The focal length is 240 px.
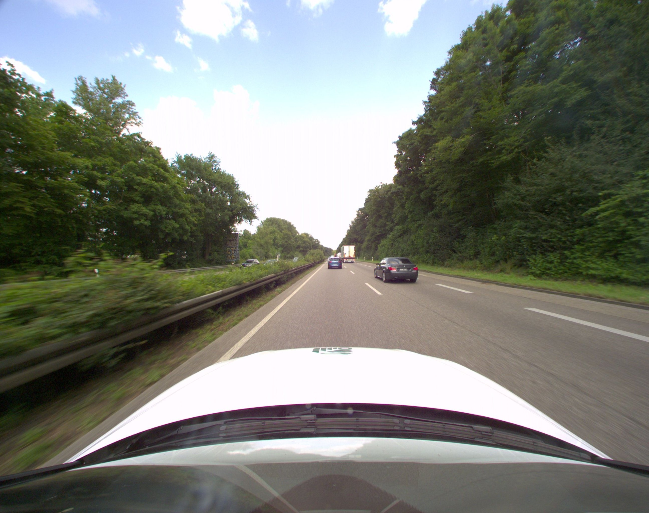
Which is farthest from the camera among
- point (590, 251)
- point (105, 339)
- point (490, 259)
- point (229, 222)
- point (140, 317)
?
point (229, 222)

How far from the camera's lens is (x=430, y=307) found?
6946 millimetres

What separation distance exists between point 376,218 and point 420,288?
5913cm

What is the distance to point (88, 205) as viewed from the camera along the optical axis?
59.7 feet

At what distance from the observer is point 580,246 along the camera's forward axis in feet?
36.1

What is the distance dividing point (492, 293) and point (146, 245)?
3055cm

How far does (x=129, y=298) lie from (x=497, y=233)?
2235cm

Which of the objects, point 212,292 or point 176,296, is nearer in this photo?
point 176,296

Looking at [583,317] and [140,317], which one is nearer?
[140,317]

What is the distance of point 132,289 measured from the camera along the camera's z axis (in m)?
3.06

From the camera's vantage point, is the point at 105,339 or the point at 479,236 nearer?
the point at 105,339

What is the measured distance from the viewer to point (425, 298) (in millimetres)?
8459

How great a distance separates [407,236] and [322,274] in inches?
991

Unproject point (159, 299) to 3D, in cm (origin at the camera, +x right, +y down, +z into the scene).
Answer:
(-266, 69, 381)

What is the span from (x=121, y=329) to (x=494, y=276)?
15764 millimetres

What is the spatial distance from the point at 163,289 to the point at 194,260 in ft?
116

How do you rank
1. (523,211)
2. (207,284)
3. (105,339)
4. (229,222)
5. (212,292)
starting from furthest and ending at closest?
(229,222) > (523,211) > (207,284) > (212,292) > (105,339)

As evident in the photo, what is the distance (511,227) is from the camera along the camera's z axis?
54.6 feet

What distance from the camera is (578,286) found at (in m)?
9.14

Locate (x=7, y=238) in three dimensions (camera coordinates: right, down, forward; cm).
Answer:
(-2075, -106, 1568)

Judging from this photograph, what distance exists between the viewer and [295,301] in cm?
827

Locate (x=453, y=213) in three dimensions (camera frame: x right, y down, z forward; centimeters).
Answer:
(1217, -402, 2375)

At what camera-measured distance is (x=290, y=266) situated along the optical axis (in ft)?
49.1
